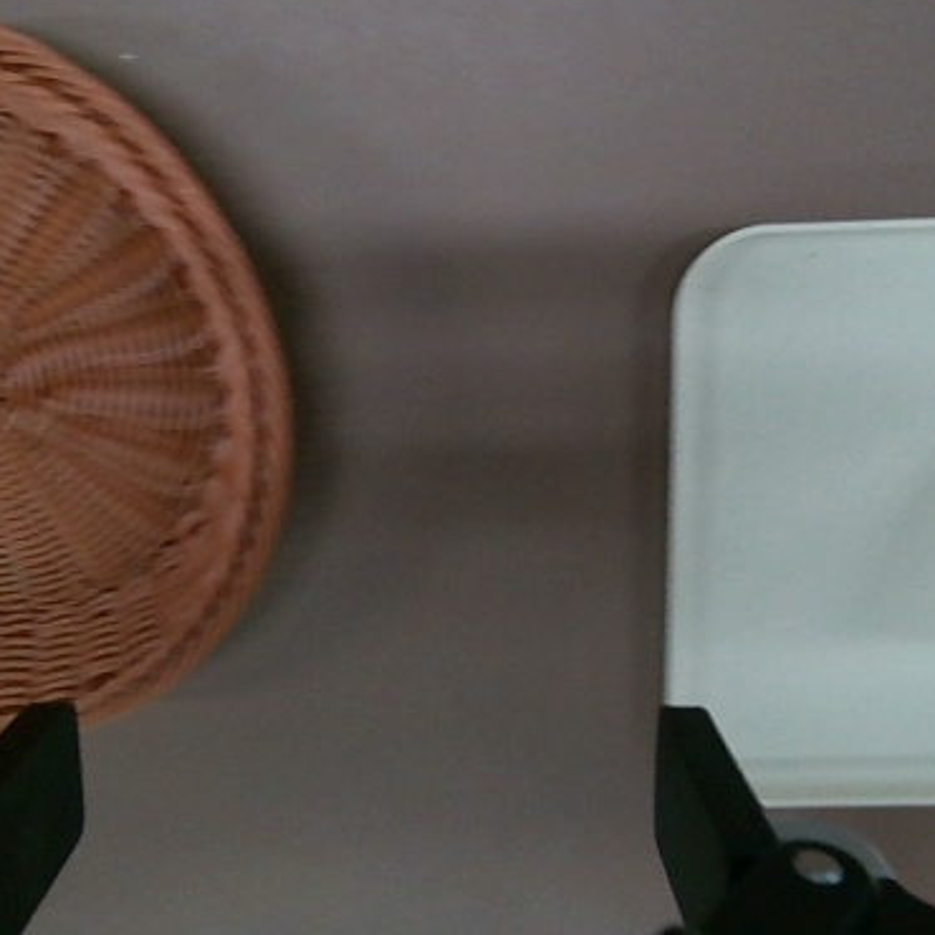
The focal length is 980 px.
**Sideways adjustment for the tray at 847,519, in m? No need to be exact.**
Right: 0.18 metres

**how far do I still have to push forward to be even with the tray at 847,519
Measure in m. No need to be exact.**
0.25 metres

